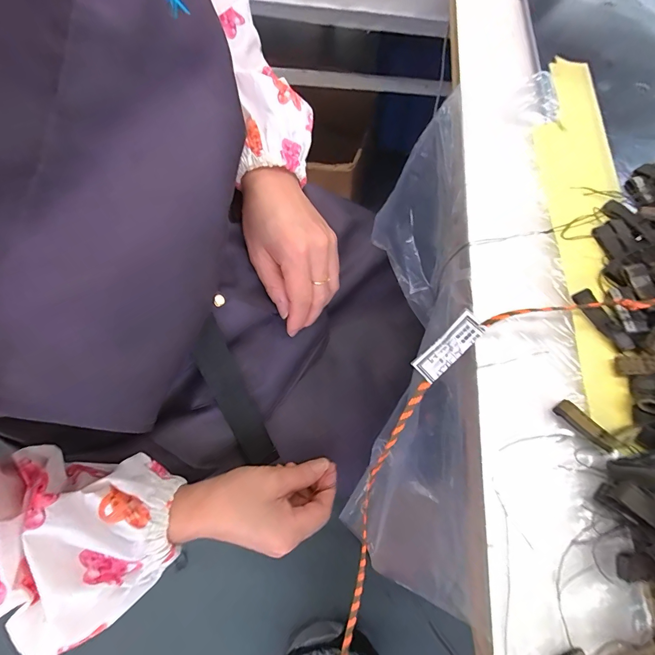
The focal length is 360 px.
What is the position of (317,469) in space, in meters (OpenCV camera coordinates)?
(-0.008, 0.119, 0.300)

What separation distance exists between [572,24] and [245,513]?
0.617 m

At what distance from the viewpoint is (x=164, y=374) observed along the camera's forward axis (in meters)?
0.192

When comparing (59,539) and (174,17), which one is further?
(59,539)

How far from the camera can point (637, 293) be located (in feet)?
0.648

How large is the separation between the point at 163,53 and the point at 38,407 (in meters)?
0.166

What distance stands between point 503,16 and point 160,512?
0.538 m

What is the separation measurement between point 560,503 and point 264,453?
219 millimetres

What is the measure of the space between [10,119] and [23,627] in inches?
10.62

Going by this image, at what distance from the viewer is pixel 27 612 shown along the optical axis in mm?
211

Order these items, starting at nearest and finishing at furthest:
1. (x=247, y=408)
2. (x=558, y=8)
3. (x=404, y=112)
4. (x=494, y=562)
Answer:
(x=494, y=562)
(x=247, y=408)
(x=558, y=8)
(x=404, y=112)

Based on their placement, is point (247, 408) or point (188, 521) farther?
point (247, 408)

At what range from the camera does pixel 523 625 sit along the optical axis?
0.152 meters

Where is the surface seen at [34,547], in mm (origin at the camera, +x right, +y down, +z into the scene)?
(-167, 126, 205)

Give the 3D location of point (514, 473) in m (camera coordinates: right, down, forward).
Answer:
(0.093, 0.072, 0.178)

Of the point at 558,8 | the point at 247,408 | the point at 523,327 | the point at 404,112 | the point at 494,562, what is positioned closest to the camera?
the point at 494,562

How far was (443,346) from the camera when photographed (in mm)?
212

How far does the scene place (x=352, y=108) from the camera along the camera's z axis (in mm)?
949

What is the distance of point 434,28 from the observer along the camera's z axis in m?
0.597

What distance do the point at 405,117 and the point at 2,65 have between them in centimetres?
123.2

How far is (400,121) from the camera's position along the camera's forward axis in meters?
1.159

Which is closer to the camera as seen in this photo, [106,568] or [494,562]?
[494,562]

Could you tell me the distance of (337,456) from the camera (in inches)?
12.91
